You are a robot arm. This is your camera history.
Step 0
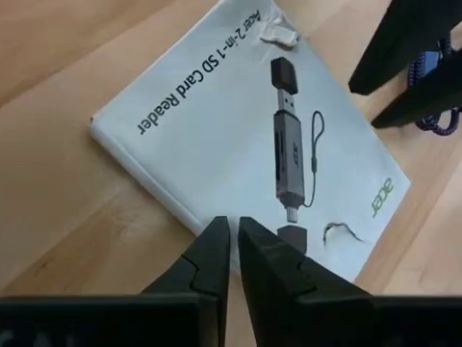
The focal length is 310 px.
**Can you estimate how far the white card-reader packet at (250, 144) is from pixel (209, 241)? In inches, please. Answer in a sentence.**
The segment joining pixel (209, 241) and the white card-reader packet at (250, 144) has a length of 2.2in.

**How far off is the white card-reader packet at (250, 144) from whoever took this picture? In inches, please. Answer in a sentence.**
The distance between the camera and the white card-reader packet at (250, 144) comes out to 5.1in.

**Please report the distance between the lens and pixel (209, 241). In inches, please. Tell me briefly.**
Pixel (209, 241) appears at a camera distance of 3.3in.

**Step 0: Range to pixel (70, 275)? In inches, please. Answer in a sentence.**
The distance between the camera and pixel (70, 275) comes out to 3.9in.

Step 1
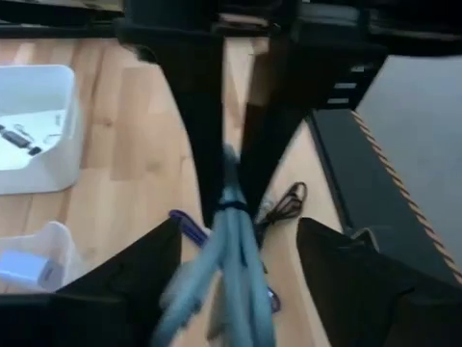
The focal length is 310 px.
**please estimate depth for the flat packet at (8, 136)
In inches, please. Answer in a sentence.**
The flat packet at (8, 136) has a depth from the camera of 14.4in.

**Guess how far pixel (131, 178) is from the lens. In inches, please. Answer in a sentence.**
From where the picture was taken, pixel (131, 178) is about 15.6in away.

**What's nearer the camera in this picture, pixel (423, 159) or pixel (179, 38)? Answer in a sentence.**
Comparing pixel (423, 159) and pixel (179, 38), the smaller distance from the camera belongs to pixel (179, 38).

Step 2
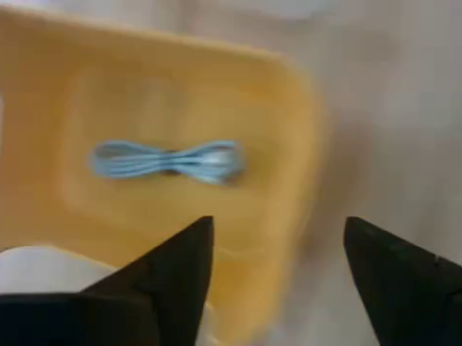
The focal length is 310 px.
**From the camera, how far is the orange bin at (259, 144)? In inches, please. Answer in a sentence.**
In this image, the depth of the orange bin at (259, 144) is roughly 8.9in.

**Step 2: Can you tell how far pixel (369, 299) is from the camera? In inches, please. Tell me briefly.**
The estimated depth of pixel (369, 299) from the camera is 3.3in.

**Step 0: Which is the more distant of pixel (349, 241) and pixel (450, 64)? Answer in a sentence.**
From the camera's viewpoint, the farther of pixel (349, 241) and pixel (450, 64) is pixel (349, 241).

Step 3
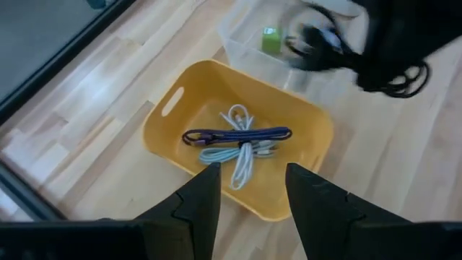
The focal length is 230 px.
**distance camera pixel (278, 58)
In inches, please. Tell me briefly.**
In camera coordinates, pixel (278, 58) has a depth of 16.0in.

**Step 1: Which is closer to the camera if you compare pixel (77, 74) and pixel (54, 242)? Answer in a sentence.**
Of pixel (77, 74) and pixel (54, 242), the camera is closer to pixel (54, 242).

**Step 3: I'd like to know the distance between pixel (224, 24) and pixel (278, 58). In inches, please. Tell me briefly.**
The straight-line distance between pixel (224, 24) and pixel (278, 58) is 4.9in.

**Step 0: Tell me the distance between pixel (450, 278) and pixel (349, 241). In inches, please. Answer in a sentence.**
In the real scene, pixel (450, 278) and pixel (349, 241) are separated by 3.7in, point to point.

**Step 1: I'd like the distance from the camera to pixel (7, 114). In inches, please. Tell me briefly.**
Along the camera's viewing axis, pixel (7, 114) is 15.9in out.

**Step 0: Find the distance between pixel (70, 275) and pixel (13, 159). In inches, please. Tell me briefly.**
Measured point to point, pixel (70, 275) and pixel (13, 159) are 1.6in apart.

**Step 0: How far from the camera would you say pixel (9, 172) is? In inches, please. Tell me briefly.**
The photo places pixel (9, 172) at a depth of 3.6in.

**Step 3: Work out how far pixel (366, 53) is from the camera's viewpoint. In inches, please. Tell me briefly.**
Pixel (366, 53) has a depth from the camera of 7.6in.

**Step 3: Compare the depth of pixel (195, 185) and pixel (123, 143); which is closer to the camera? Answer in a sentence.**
Between pixel (195, 185) and pixel (123, 143), the one more in the foreground is pixel (195, 185).

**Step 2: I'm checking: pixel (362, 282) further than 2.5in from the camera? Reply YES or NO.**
YES.

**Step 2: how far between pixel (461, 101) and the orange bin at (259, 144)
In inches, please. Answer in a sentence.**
The vector from pixel (461, 101) to the orange bin at (259, 144) has a length of 5.3in.

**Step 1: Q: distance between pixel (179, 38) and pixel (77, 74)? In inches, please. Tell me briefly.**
The distance of pixel (179, 38) from pixel (77, 74) is about 18.7in.

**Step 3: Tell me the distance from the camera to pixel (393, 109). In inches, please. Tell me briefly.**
The camera is separated from pixel (393, 109) by 14.2in.

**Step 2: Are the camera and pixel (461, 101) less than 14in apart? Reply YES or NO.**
YES.

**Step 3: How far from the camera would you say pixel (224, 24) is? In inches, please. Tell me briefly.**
The camera sees pixel (224, 24) at a depth of 17.3in.

